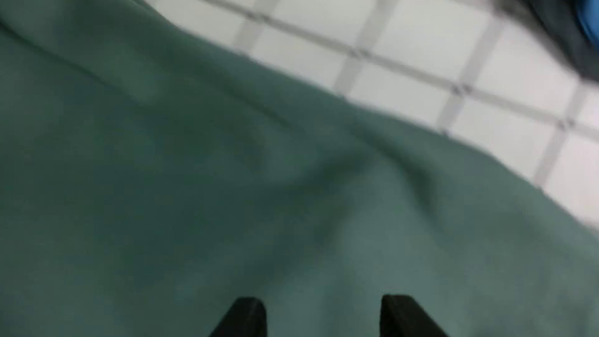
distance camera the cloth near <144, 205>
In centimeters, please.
about 22.7 cm
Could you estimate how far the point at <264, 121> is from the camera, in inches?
about 9.0 in
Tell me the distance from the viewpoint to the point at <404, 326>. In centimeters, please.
about 9.7 cm
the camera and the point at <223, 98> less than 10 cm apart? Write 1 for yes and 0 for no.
0
